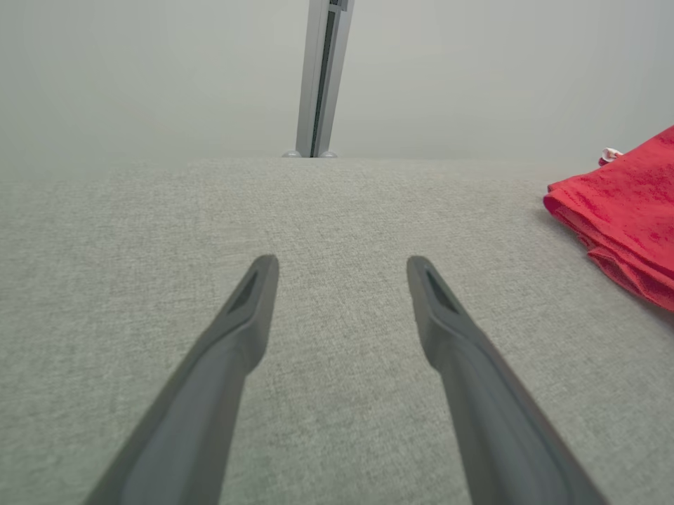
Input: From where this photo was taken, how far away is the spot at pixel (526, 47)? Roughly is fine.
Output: about 25 in
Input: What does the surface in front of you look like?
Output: Flat, grey and speckled, like fabric
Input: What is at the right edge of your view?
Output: A folded red cloth
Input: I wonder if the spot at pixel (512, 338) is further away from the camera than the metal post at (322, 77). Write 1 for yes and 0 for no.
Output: 0
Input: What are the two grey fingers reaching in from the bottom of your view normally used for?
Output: They are used for gripping and picking up objects.
